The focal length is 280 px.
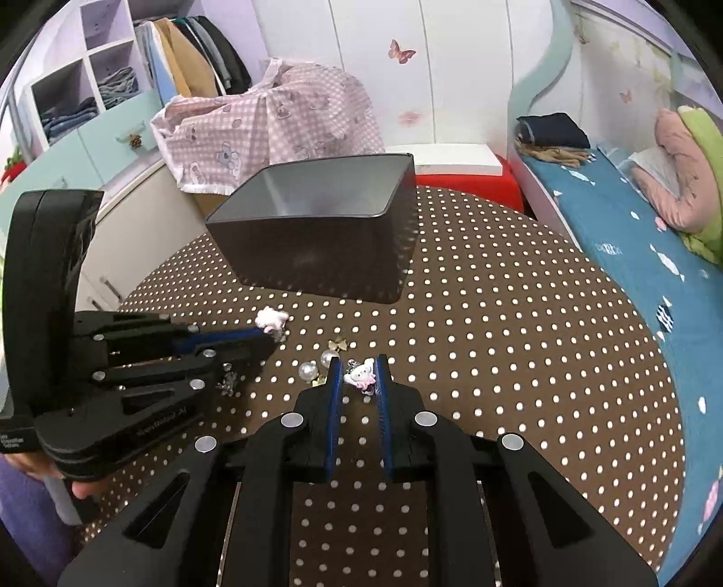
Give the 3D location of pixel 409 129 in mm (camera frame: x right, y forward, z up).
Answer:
(267, 1184, 853)

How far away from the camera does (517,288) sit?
17.2cm

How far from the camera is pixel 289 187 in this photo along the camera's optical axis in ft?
0.620

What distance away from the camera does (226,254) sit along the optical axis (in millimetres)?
205

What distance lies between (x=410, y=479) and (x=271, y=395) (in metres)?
0.114

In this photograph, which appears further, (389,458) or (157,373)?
(157,373)

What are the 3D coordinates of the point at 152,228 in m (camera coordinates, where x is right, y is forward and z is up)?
(-0.650, 0.702, 0.232)

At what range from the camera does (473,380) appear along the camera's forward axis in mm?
139

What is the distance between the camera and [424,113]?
110.4 centimetres

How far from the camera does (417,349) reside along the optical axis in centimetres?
16.0

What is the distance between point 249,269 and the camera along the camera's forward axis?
21.0 cm

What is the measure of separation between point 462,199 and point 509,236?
70mm

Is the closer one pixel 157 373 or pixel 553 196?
pixel 157 373

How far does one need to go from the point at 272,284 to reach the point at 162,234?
806 millimetres

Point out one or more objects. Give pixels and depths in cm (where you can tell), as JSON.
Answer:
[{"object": "brown polka-dot cloth", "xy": [497, 342], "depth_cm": 15.0}, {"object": "small white bear charm", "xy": [361, 374], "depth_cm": 12.4}, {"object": "blue cover", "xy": [641, 235]}, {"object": "cardboard carton", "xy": [210, 202], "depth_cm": 85.0}]

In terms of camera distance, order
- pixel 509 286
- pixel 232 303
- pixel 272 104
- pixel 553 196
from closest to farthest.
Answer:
pixel 509 286, pixel 232 303, pixel 272 104, pixel 553 196

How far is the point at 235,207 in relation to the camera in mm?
188

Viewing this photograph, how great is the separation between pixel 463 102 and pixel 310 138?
848 millimetres
